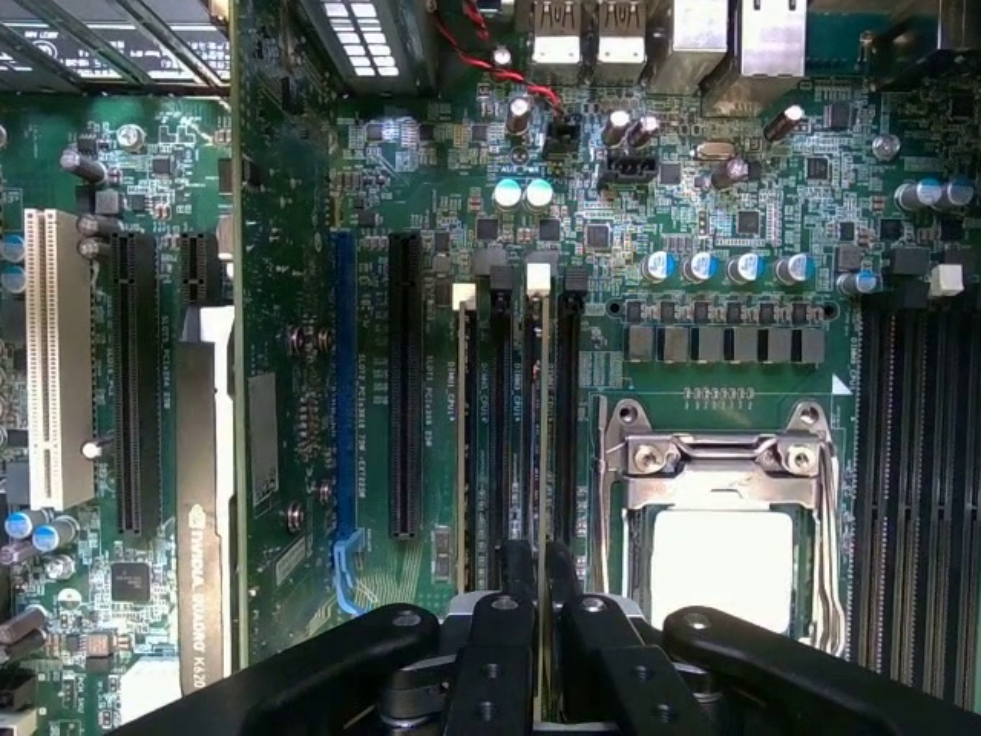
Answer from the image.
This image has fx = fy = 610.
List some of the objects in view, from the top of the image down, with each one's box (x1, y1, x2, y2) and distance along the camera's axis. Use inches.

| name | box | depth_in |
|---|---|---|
| cylindrical capacitor | [506, 97, 532, 136] | 6.7 |
| cylindrical capacitor | [762, 104, 805, 143] | 6.9 |
| cylindrical capacitor | [601, 110, 630, 147] | 6.7 |
| cylindrical capacitor | [625, 115, 659, 149] | 6.7 |
| cylindrical capacitor | [60, 149, 107, 186] | 6.9 |
| cylindrical capacitor | [710, 158, 750, 190] | 6.7 |
| cylindrical capacitor | [894, 178, 943, 212] | 6.9 |
| cylindrical capacitor | [524, 178, 553, 213] | 6.8 |
| white PCI slot | [25, 209, 95, 511] | 6.7 |
| cylindrical capacitor | [77, 213, 121, 238] | 6.8 |
| black PCIe slot | [388, 233, 423, 540] | 7.1 |
| black RAM slot | [112, 233, 161, 537] | 6.9 |
| cylindrical capacitor | [641, 250, 676, 284] | 6.9 |
| cylindrical capacitor | [682, 251, 717, 284] | 7.0 |
| cylindrical capacitor | [774, 253, 814, 285] | 6.9 |
| cylindrical capacitor | [727, 253, 763, 285] | 6.9 |
| cylindrical capacitor | [835, 270, 878, 296] | 7.0 |
| cylindrical capacitor | [32, 515, 78, 554] | 7.1 |

